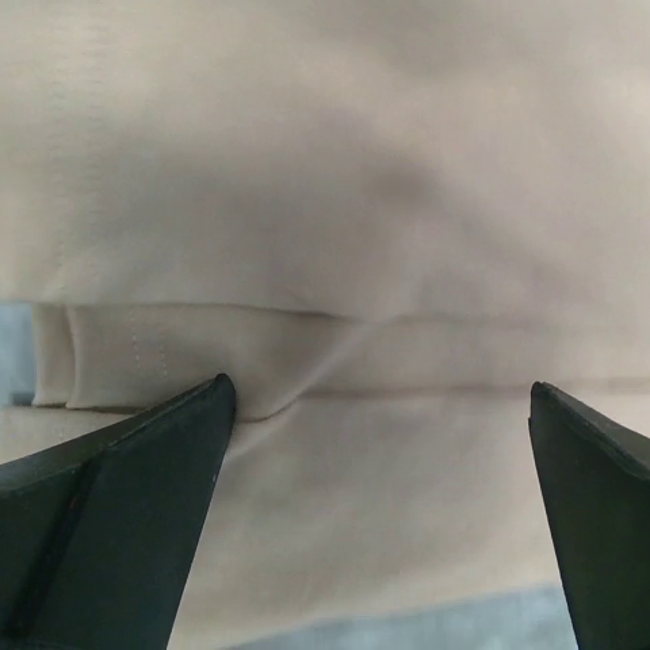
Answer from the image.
Gripper aimed at the tan cloth at [394, 213], within 2 inches? Return a boolean.
=> True
Looking down the gripper's axis, how far ahead of the tips is the tan cloth at [394, 213]? Reply in plain English.
=> 1.5 inches or so.
